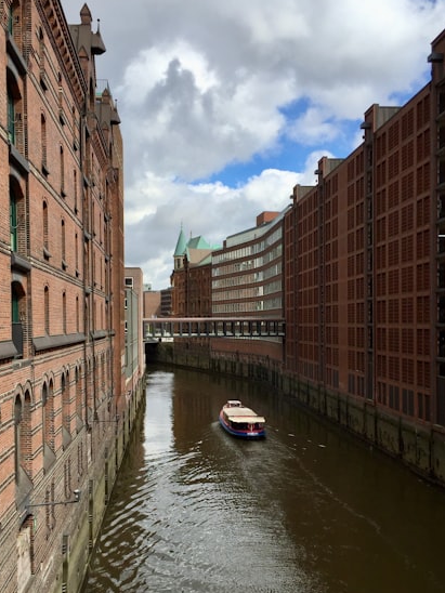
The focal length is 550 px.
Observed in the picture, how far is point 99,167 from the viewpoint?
32.9 metres

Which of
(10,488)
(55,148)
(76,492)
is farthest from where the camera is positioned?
(55,148)

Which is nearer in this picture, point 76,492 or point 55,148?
point 76,492

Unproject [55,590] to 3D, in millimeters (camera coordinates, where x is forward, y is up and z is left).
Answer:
(13934, -7799, 4423)

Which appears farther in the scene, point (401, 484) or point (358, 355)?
point (358, 355)

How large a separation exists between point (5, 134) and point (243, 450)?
3115cm

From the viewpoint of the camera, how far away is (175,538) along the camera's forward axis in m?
22.7

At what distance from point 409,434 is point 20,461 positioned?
26397 mm

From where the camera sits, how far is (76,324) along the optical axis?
22.6 m

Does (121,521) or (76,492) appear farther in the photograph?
(121,521)

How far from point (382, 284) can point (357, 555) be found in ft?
75.6

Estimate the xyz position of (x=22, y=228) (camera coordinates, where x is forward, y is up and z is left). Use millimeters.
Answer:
(14337, 1768, 5267)

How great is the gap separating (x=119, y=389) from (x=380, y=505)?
19.7 meters

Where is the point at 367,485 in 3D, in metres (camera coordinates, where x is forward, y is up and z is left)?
(30.29, -10.61, -8.13)

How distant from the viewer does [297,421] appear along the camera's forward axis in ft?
168

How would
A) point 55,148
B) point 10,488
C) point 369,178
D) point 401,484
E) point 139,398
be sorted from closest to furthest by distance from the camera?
point 10,488
point 55,148
point 401,484
point 369,178
point 139,398

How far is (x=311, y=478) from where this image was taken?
3201 centimetres

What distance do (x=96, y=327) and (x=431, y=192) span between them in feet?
66.6

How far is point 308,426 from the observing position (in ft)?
158

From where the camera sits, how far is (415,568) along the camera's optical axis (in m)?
20.0

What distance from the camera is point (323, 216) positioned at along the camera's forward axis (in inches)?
2276

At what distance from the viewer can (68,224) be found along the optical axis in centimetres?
2154

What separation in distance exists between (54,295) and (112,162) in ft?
76.7
